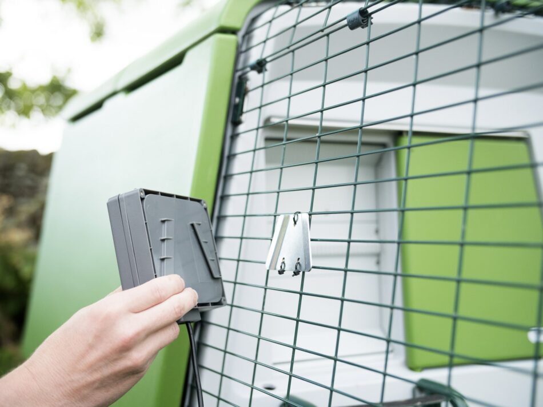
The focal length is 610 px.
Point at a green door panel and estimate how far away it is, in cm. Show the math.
Location: (126, 162)
Endpoints: (29, 353), (218, 33)
Size in the image = sqrt((218 - 29)^2 + (353 - 33)^2) = 372 px
True size ≈ 62.6 cm
Distance = focal length * true size / size in the image = 610 * 62.6 / 372 = 102.7 cm
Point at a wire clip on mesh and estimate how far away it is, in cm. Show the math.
Location: (290, 245)
Endpoints: (283, 273), (296, 212)
Size in the image = sqrt((296 - 283)^2 + (273 - 212)^2) = 62 px
True size ≈ 7.2 cm
Distance = focal length * true size / size in the image = 610 * 7.2 / 62 = 70.8 cm
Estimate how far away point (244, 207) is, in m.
0.842
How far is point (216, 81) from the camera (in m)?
0.845
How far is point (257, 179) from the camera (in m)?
0.865
